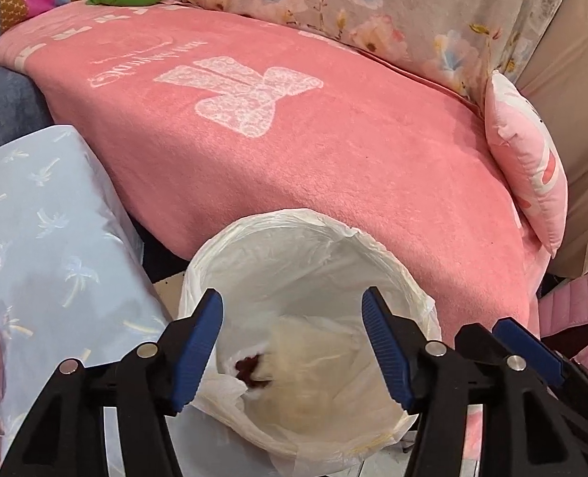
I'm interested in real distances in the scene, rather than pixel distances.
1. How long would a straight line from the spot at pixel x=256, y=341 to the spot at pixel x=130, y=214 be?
31 cm
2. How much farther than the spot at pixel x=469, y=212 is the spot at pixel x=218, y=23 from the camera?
24 cm
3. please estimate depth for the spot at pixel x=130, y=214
46 cm
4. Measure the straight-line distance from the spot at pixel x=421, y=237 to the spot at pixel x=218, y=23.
75 cm
